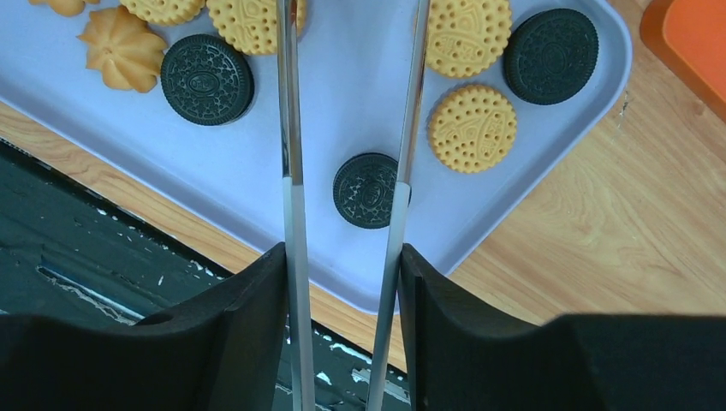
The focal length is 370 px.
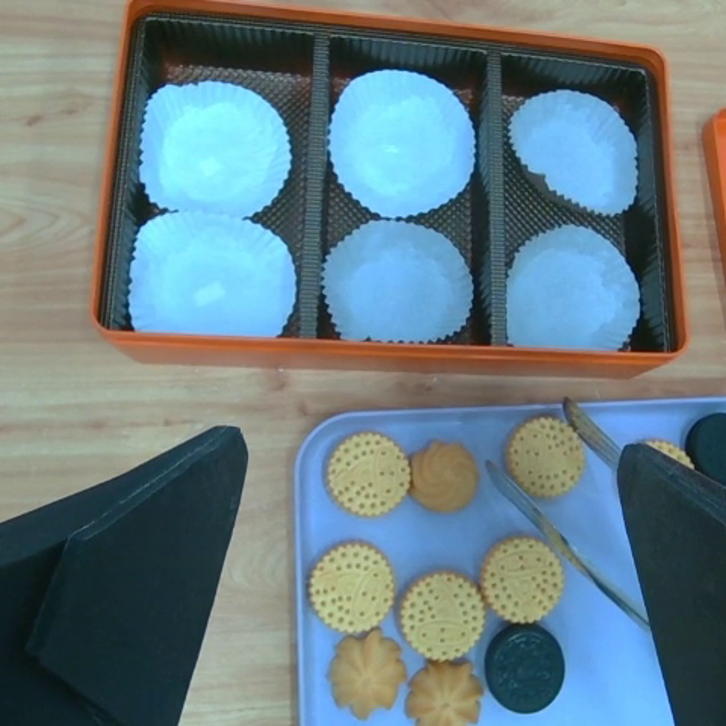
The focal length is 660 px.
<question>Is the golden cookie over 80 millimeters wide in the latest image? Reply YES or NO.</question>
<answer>NO</answer>
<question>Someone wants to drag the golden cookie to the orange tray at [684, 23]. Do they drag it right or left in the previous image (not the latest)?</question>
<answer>right</answer>
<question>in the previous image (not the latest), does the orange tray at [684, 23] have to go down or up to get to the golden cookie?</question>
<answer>down</answer>
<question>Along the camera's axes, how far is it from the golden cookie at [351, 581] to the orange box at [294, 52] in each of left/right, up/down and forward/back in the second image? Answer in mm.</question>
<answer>40 millimeters left, 307 millimeters up, 38 millimeters forward</answer>
